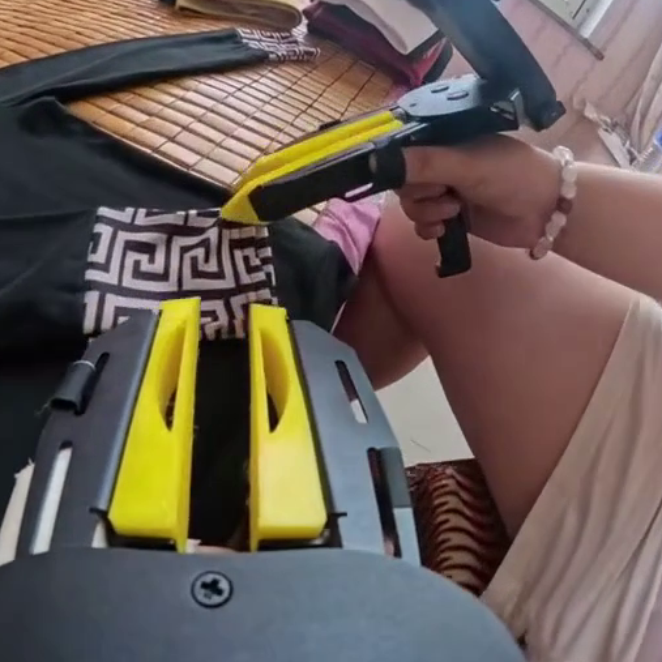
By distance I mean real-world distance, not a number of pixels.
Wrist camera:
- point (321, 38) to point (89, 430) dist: 95 cm
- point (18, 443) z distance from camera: 17 cm
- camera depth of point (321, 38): 70 cm
